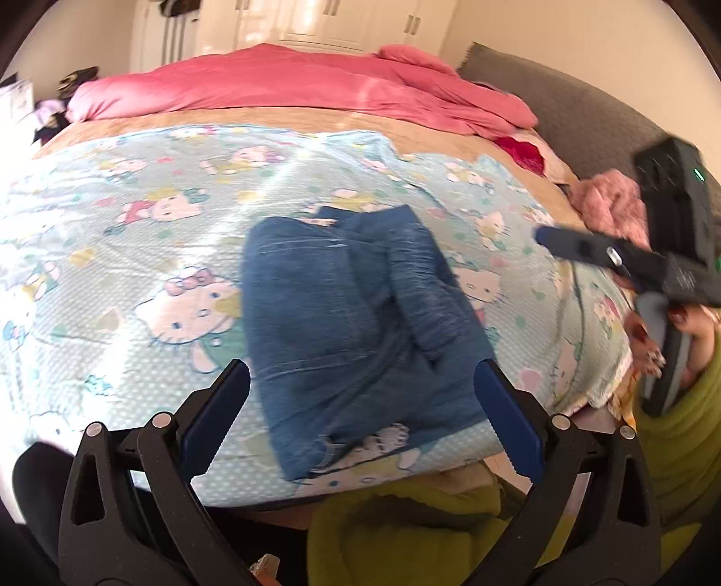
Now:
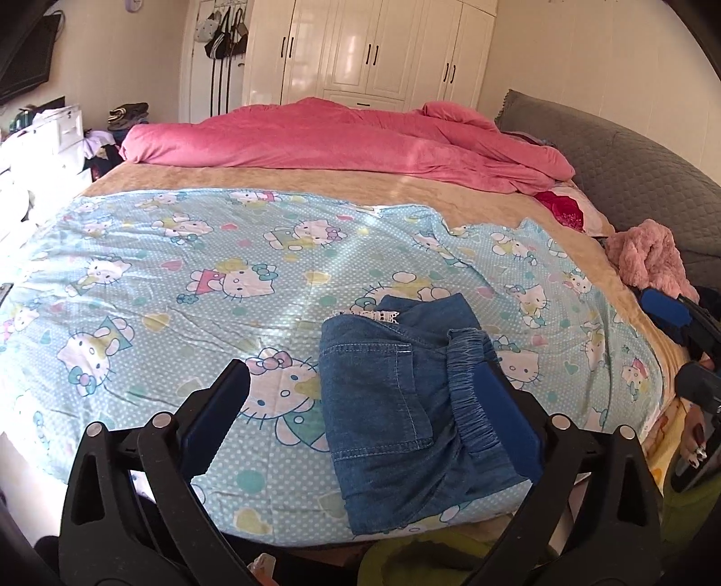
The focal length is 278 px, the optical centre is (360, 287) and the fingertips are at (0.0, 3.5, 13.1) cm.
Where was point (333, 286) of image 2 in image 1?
[266, 202]
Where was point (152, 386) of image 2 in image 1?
[73, 323]
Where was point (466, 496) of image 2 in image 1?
[427, 432]
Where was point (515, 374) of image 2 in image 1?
[474, 293]
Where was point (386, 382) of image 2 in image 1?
[317, 279]
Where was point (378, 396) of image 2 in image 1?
[307, 297]
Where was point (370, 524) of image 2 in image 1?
[307, 467]
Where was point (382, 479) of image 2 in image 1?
[317, 402]
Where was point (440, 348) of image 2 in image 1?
[380, 242]
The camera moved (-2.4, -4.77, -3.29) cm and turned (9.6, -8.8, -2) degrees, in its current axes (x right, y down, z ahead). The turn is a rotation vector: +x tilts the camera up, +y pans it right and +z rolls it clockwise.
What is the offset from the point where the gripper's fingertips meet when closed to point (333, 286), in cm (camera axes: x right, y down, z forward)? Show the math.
Same point in image 1: (266, 202)
Lens distortion: too large to triangulate
Depth by eye ≈ 36.2 cm
Right of the camera = (x − centre x) × depth / focal length = (333 − 360) × 36.2 / 278 = -3.5 cm
Down from the camera = (y − centre y) × depth / focal length = (286 − 287) × 36.2 / 278 = -0.1 cm
From the fingertips = (right, down, depth) − fingertips = (-3.5, -0.1, 36.2) − (0.0, 3.5, 13.1) = (-3.5, -3.6, 23.1) cm
If I closed now, would that point be between the fingertips? no
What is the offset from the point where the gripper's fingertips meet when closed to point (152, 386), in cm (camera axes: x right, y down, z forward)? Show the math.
Same point in image 1: (73, 323)
Lens distortion: too large to triangulate
Depth by eye ≈ 20.1 cm
Right of the camera ≈ -20.1 cm
Down from the camera ≈ 9.6 cm
From the fingertips = (right, down, depth) − fingertips = (-20.1, 9.6, 20.1) − (0.0, 3.5, 13.1) = (-20.1, 6.1, 7.0) cm
If I closed now, would that point be between the fingertips? no
